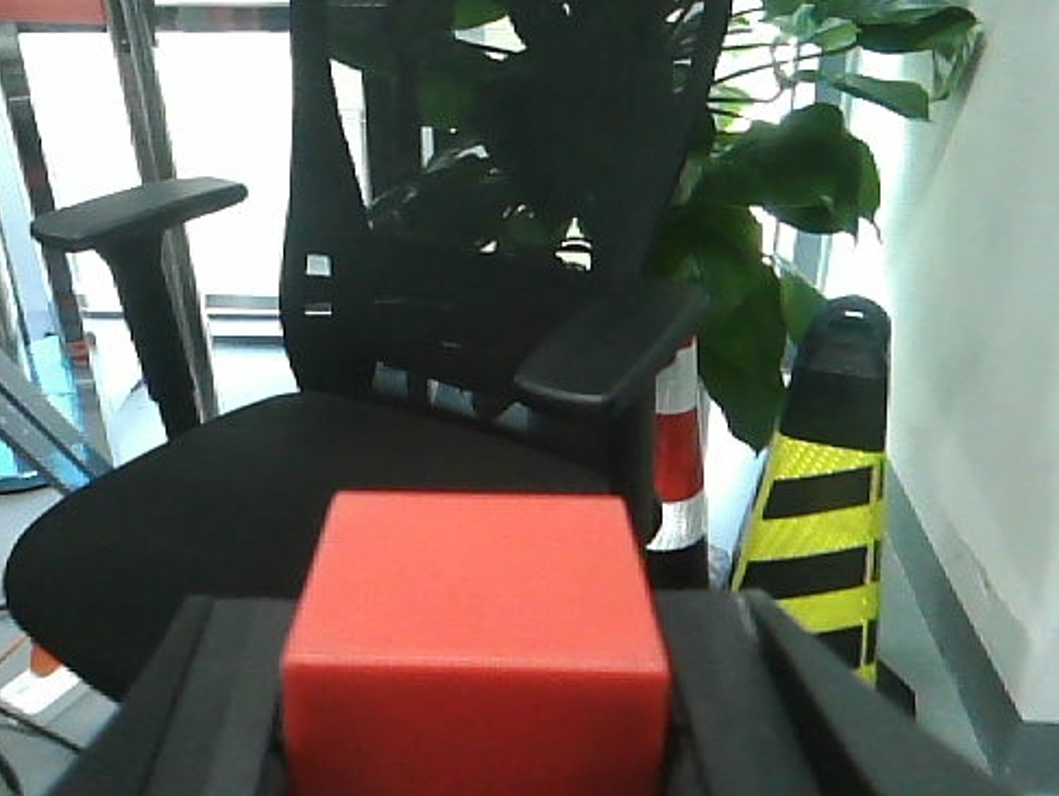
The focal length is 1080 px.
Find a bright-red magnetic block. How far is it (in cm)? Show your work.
Location: (478, 677)
Edge pixels: (284, 713), (665, 713)
Size in the image = 665 − 284 = 381 px
Actual size ≈ 2.9 cm
Distance from the camera = focal length × actual size ÷ size in the image = 1080 × 2.9 ÷ 381 = 8.2 cm
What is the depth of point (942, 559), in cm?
143.1
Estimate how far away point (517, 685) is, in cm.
8.0
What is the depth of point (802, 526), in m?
1.082
